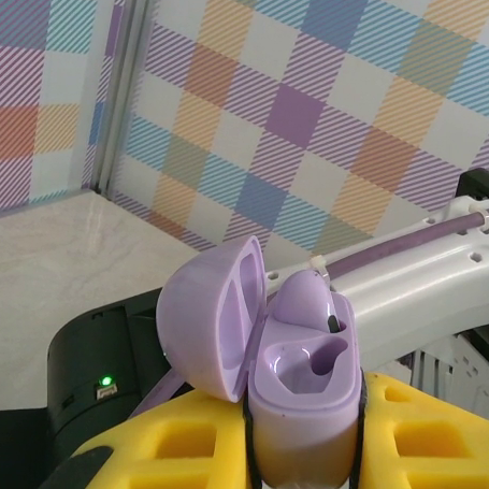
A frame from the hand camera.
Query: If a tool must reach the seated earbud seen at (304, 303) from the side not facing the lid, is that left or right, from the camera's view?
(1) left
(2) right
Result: (2) right
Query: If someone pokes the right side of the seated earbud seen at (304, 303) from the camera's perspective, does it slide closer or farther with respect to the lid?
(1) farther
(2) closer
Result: (2) closer
